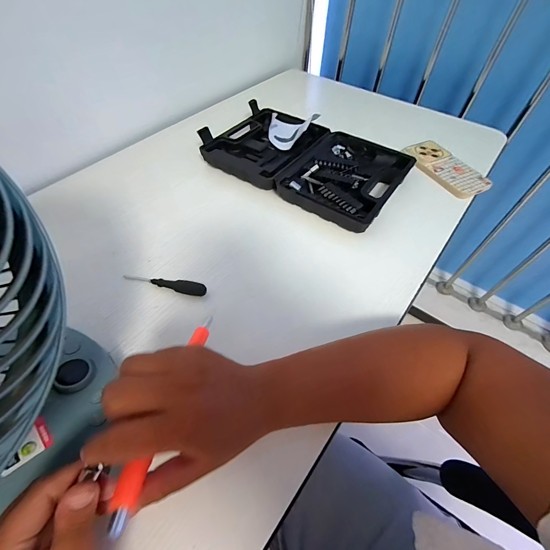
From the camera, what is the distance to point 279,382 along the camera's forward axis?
0.22 metres

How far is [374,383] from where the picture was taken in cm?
24.3

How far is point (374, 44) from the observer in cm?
76.6

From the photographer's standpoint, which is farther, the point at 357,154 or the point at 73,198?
the point at 357,154

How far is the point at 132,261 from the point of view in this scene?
0.40 meters

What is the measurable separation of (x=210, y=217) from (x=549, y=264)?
42.56 inches

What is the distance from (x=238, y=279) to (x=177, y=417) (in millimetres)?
232

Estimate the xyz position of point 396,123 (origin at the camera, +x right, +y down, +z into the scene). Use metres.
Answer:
(0.343, -0.426, 0.797)

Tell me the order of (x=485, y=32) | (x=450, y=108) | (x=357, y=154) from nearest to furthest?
(x=357, y=154)
(x=485, y=32)
(x=450, y=108)

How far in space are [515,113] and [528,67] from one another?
0.295 feet

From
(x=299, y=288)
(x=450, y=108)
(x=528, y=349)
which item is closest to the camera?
(x=299, y=288)

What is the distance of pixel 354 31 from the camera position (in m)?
0.78

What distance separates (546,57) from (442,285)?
2.446 feet

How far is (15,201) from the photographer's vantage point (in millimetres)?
152

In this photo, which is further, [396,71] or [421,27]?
[396,71]

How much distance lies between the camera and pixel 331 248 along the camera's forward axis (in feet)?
1.40

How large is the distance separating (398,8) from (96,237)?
0.87 meters

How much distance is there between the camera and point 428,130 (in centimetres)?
74.2

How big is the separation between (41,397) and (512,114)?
3.299ft

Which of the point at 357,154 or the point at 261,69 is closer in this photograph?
the point at 357,154

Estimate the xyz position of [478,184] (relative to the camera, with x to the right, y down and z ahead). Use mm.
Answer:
(354, -158, 493)

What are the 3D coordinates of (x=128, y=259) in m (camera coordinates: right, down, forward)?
(-0.209, -0.021, 0.404)

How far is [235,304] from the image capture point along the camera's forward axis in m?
0.36
